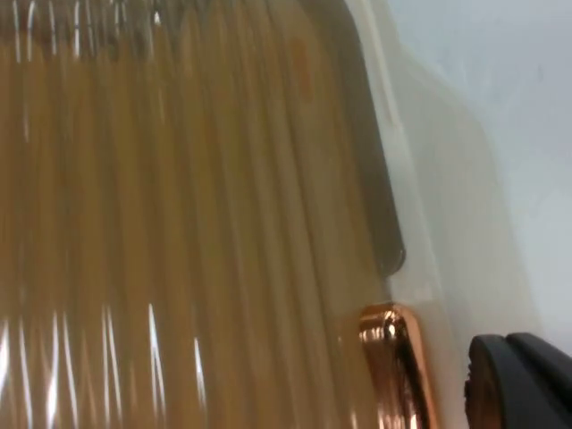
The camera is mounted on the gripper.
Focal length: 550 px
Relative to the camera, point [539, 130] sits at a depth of 25.9 cm.
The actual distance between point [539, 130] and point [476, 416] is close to 18.2 cm.
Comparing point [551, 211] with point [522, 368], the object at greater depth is point [551, 211].
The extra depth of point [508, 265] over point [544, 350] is 15.3 cm.
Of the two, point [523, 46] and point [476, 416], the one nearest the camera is point [476, 416].
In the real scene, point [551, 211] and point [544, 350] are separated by 16.2 cm, point to point.
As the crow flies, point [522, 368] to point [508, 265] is 17.3 cm.
